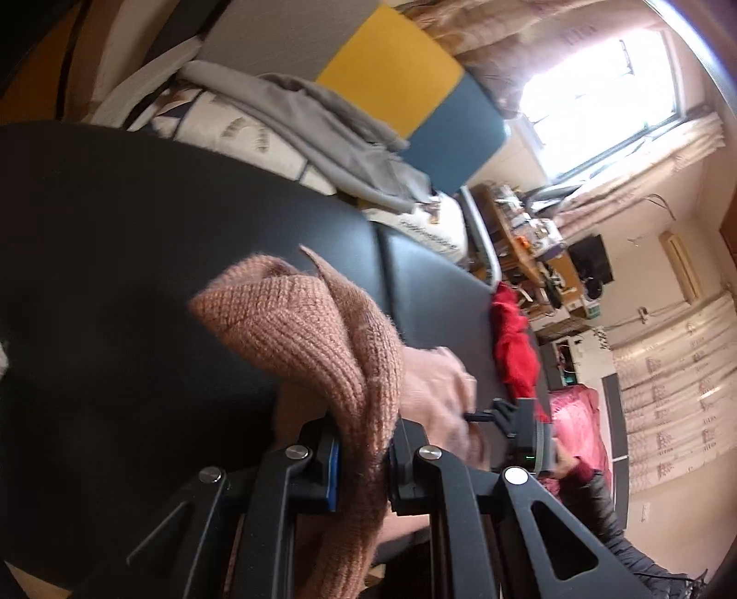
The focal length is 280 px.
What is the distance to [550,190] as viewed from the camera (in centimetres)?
142.0

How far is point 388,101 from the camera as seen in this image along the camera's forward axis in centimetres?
71.9

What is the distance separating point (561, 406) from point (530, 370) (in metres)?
0.939

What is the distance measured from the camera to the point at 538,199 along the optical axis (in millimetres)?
1484

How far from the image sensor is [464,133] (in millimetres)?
881

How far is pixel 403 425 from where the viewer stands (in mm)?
94

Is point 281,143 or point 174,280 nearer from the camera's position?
point 174,280

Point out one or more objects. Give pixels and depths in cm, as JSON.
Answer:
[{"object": "crumpled red garment", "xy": [516, 345], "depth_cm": 68.7}, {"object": "pink knitted sweater", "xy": [323, 331], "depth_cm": 10.0}]

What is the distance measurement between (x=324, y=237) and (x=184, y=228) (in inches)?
8.25

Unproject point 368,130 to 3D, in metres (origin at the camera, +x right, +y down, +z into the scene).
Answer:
(0.021, -0.568, 0.709)

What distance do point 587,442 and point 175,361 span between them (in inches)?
86.68

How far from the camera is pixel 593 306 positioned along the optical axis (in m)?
2.338

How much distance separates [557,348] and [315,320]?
3392mm

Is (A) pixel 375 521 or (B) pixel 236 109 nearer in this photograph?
(A) pixel 375 521

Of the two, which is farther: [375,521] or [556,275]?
[556,275]

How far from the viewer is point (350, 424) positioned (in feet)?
0.288

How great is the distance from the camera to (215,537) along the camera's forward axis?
0.152 ft

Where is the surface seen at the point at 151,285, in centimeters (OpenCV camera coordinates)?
(-21.2, -3.6, 22.9)
